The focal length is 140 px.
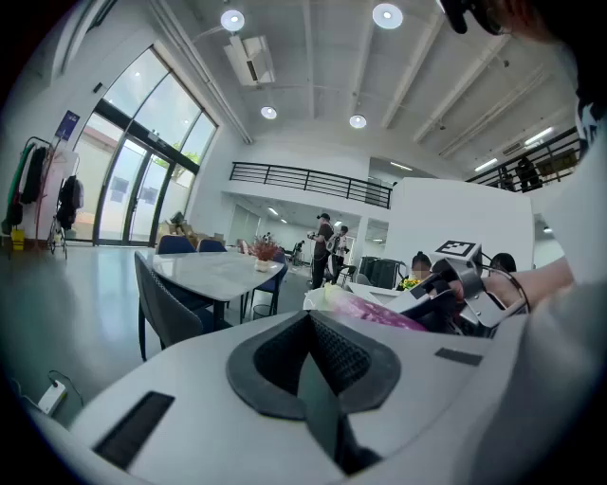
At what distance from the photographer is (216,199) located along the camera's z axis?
4658 millimetres

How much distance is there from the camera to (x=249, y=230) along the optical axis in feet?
23.77

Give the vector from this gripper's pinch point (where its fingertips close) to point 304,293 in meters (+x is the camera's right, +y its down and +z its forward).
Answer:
(-0.009, 1.070, 2.847)

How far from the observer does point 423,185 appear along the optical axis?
2955 mm

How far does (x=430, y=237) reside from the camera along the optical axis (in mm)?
2549

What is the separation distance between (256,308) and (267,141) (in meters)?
6.00

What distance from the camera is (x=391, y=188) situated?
4621 millimetres

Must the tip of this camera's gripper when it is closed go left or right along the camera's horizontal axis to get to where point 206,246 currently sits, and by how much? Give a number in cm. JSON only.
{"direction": "left", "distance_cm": 98.8}

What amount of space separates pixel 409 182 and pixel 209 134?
667.8 centimetres

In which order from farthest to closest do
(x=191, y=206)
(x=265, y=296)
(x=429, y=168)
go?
1. (x=429, y=168)
2. (x=191, y=206)
3. (x=265, y=296)

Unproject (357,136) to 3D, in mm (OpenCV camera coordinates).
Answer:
(2016, -4034, 4672)

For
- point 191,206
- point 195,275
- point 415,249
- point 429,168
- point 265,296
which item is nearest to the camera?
point 195,275

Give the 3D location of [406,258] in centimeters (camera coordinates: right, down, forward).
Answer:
(254.7, 44.0, 316.3)

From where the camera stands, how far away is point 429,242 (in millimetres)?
2540

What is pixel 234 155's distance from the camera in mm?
4959

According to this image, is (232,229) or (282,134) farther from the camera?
(232,229)

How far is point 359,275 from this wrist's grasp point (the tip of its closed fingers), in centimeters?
164.7

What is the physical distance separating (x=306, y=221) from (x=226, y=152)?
457.5 centimetres

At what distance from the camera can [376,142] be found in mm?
4598

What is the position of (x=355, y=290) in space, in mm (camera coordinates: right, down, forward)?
(402, 399, 1081)

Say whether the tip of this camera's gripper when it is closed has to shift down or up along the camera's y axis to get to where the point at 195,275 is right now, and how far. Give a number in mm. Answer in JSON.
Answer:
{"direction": "down", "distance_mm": 114}

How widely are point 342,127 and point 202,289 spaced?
6592mm

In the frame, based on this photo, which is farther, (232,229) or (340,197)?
(232,229)

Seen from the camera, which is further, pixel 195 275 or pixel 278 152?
pixel 278 152

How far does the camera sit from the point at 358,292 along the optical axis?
3.387 feet

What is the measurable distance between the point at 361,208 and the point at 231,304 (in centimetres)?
444.5

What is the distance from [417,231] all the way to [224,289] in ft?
12.94
